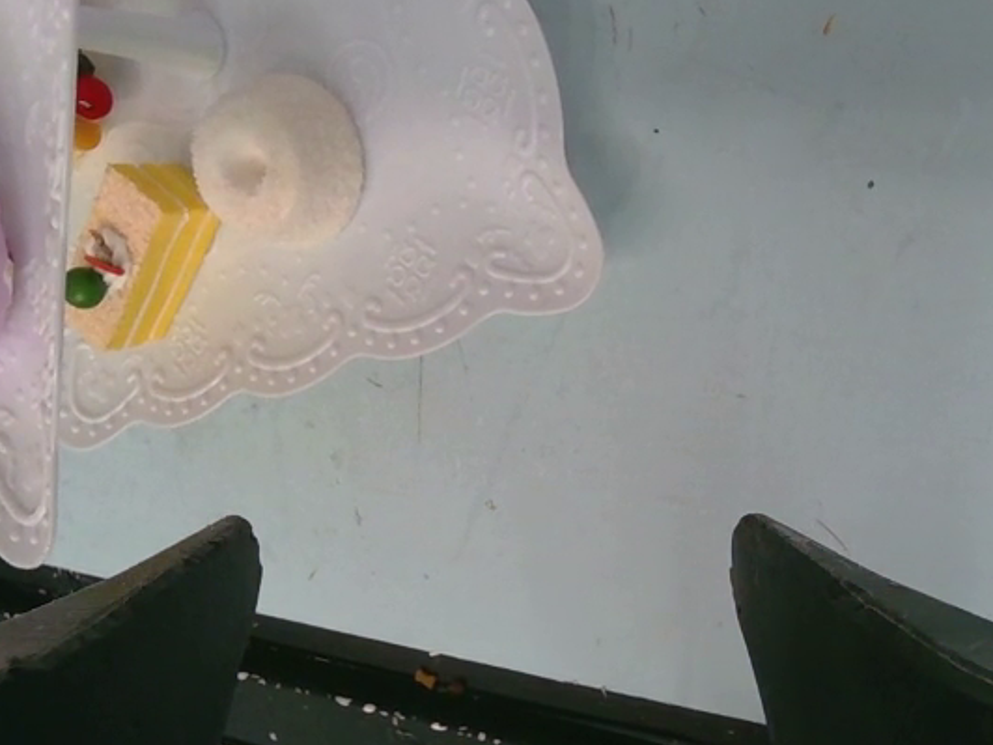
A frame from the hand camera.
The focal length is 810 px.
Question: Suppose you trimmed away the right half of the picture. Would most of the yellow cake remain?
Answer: yes

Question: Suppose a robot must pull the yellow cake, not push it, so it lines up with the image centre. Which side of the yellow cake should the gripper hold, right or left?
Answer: right

